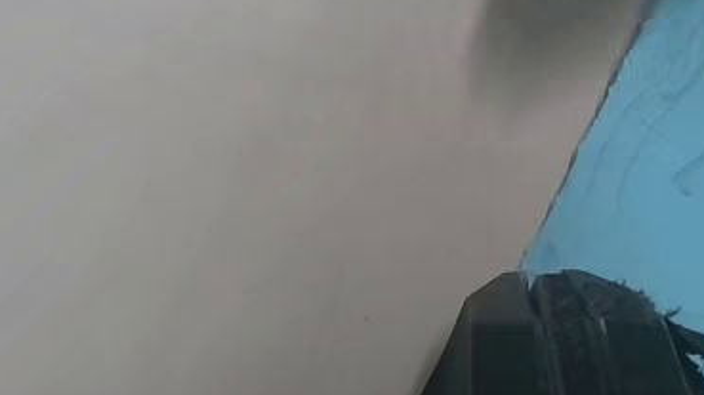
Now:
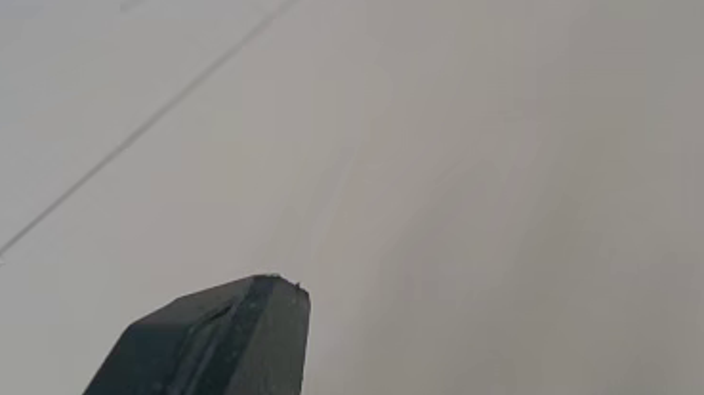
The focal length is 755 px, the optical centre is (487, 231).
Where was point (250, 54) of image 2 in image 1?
out of view
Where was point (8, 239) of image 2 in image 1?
out of view
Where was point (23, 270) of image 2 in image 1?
out of view
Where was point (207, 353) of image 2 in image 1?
on the gripper
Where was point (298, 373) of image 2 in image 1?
on the gripper
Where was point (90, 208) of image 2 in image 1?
out of view
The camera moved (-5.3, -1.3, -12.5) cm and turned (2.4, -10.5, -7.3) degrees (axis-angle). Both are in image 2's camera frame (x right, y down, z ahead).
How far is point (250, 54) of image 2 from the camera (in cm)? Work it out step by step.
Same point in image 1: out of view, so can't triangulate
Depth by eye ≈ 29.4 cm
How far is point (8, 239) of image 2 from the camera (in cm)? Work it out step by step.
Same point in image 1: out of view, so can't triangulate
Depth by eye ≈ 24.9 cm
